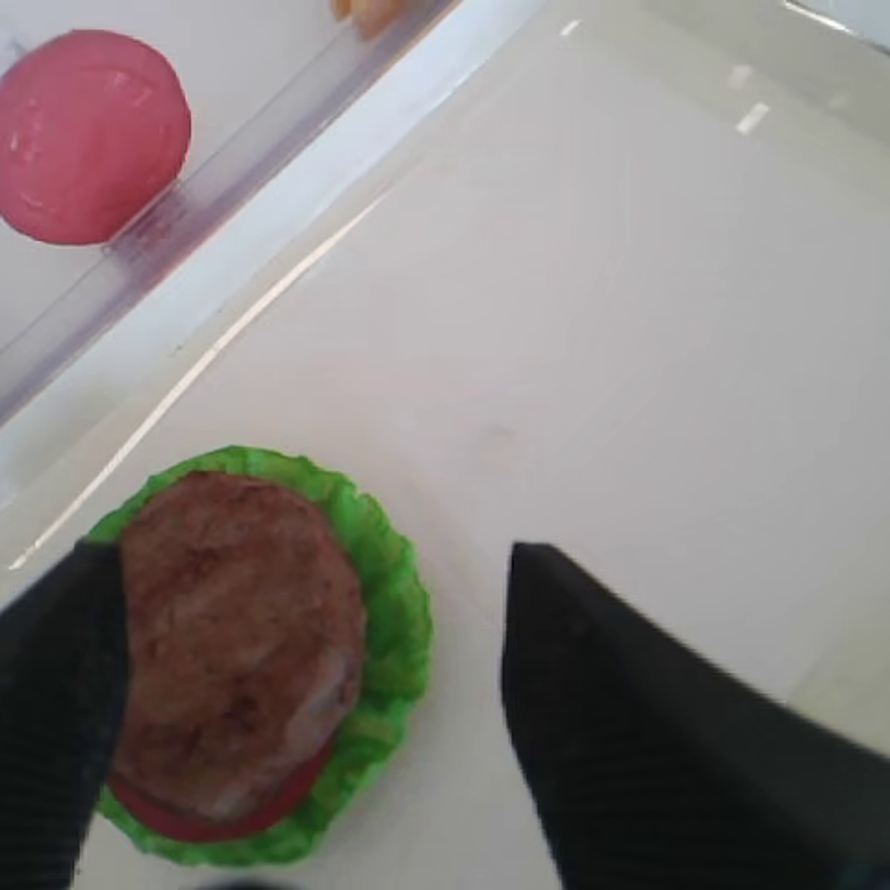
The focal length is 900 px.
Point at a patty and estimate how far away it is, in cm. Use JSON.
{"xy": [243, 584], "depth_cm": 23.7}
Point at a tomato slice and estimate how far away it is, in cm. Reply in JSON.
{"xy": [177, 826], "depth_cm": 24.4}
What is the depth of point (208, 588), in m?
0.24
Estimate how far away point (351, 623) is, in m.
0.23
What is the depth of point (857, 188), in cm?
27.8
